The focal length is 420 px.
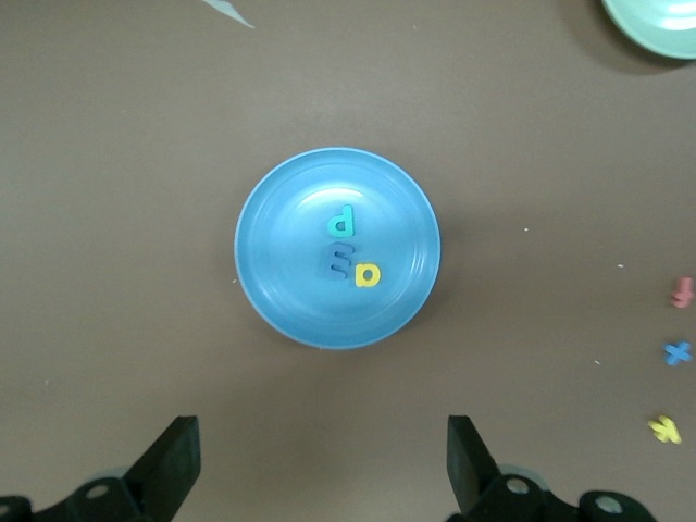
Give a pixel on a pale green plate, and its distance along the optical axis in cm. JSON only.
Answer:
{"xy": [662, 21], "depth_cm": 37.8}

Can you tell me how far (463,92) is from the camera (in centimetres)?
40.0

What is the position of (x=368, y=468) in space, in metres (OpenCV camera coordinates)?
(0.019, 0.235, 0.488)

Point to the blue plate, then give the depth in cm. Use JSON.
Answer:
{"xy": [284, 261], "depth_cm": 42.5}

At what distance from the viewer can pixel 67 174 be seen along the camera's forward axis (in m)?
0.411

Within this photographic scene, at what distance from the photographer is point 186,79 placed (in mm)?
394

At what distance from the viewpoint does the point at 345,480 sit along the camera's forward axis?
49.1 cm

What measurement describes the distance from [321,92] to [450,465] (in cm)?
35.0

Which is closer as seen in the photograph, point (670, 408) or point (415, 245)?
point (415, 245)

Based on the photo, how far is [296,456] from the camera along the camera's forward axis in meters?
0.483

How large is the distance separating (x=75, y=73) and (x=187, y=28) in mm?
114

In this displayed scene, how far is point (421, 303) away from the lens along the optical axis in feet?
1.375

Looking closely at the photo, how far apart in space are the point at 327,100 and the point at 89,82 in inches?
8.84

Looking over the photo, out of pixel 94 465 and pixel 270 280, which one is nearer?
pixel 270 280

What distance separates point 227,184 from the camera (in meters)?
0.416

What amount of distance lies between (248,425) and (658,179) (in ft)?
1.659

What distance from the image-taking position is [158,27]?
38.4cm

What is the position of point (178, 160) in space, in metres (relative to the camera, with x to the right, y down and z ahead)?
(-0.168, -0.103, 0.410)

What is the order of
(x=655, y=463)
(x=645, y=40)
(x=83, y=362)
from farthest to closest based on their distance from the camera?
(x=655, y=463) > (x=83, y=362) > (x=645, y=40)
